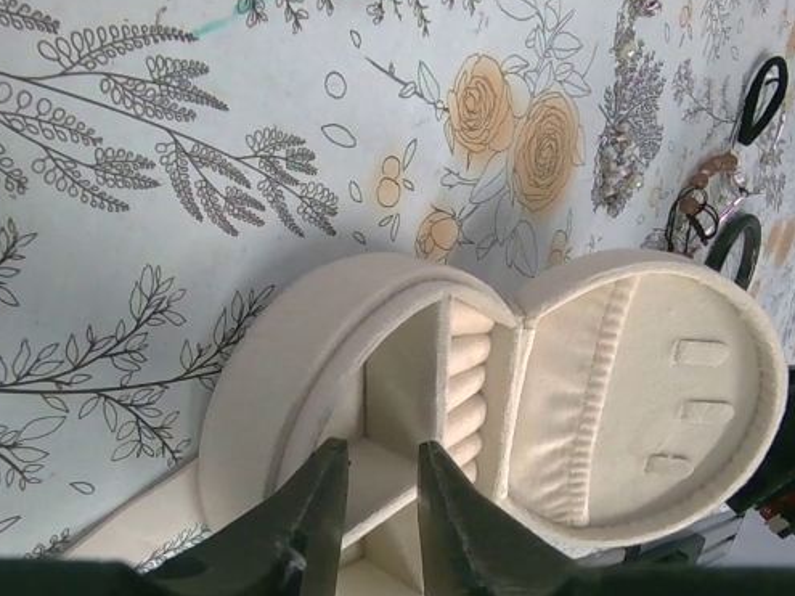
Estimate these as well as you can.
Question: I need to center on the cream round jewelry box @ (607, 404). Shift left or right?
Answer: right

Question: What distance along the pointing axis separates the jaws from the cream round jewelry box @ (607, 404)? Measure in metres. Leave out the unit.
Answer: 0.043

